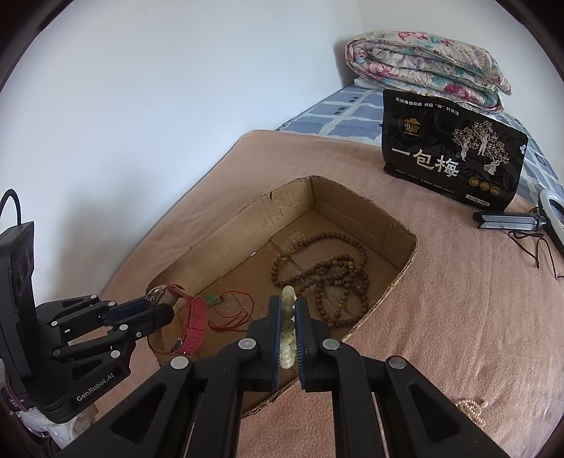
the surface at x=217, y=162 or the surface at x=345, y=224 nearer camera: The surface at x=345, y=224.
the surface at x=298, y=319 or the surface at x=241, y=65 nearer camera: The surface at x=298, y=319.
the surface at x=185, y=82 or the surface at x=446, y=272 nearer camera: The surface at x=446, y=272.
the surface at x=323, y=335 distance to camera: 3.2in.
